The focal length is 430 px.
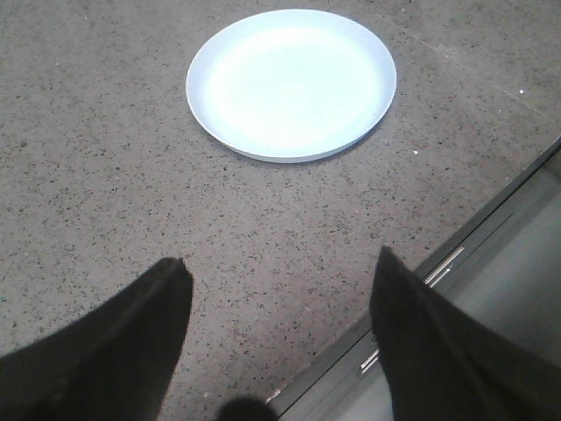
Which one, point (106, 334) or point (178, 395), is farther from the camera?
point (178, 395)

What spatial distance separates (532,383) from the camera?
0.065 metres

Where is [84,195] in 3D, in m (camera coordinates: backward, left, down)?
(-0.347, 0.158, 0.003)

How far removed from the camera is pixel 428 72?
398 millimetres

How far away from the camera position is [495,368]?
6.9 centimetres

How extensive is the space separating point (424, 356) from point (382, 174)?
0.261 m

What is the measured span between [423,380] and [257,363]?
0.200m

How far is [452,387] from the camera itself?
0.076 meters

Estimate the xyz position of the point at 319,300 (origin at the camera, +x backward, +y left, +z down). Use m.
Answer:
(-0.288, -0.026, 0.073)

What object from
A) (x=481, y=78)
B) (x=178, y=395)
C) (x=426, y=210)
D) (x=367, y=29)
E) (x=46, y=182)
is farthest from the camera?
(x=367, y=29)

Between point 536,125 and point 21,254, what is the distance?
41.6 cm

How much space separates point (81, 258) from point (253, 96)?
0.194 m

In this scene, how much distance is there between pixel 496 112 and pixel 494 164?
0.183 ft

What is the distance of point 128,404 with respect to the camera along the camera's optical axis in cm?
8.4

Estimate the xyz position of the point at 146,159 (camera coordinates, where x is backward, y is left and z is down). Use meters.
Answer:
(-0.363, 0.113, -0.027)

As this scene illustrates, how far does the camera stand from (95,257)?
0.316m

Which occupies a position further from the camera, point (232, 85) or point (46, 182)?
point (232, 85)

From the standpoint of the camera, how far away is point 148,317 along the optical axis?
9.1 centimetres

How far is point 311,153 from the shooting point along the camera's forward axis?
1.119 ft

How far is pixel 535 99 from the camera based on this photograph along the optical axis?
1.221ft

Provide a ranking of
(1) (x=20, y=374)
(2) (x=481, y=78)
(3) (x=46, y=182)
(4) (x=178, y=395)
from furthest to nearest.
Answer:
1. (2) (x=481, y=78)
2. (3) (x=46, y=182)
3. (4) (x=178, y=395)
4. (1) (x=20, y=374)

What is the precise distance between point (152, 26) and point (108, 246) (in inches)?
10.21

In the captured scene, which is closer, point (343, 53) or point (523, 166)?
point (523, 166)
